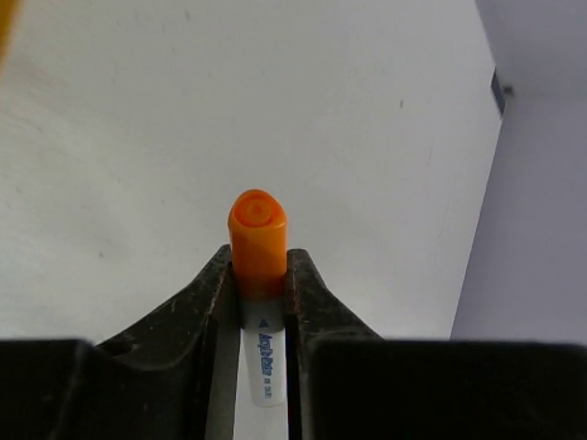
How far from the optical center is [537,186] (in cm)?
84.1

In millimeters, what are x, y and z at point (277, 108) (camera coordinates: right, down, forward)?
(-12, -78, 345)

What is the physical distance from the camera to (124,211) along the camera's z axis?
258 millimetres

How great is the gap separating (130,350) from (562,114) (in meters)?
0.943

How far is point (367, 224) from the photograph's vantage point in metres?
0.490

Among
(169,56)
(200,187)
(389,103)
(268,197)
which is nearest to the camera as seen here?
(268,197)

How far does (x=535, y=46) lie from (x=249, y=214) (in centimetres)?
78.3

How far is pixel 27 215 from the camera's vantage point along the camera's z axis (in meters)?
0.217

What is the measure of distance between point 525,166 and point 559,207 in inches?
3.64

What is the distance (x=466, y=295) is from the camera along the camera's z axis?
0.849 meters

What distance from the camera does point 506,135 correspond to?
2.924ft

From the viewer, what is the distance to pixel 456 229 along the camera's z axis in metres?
0.730

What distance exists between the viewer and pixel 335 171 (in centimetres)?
42.3

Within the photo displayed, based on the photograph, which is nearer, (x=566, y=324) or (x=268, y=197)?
(x=268, y=197)

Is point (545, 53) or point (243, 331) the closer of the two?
point (243, 331)

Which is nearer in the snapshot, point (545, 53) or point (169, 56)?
point (169, 56)

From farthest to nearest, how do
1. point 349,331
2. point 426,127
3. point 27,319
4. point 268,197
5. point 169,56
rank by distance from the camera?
point 426,127 > point 169,56 > point 27,319 > point 268,197 > point 349,331

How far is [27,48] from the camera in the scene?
0.667ft

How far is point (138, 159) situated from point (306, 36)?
6.67 inches

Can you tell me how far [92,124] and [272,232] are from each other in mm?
158

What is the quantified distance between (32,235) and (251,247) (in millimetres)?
149

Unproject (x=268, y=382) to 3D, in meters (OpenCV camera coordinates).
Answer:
(-0.008, 0.051, 0.157)

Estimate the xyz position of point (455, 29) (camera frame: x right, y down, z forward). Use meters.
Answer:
(0.197, -0.231, 0.596)
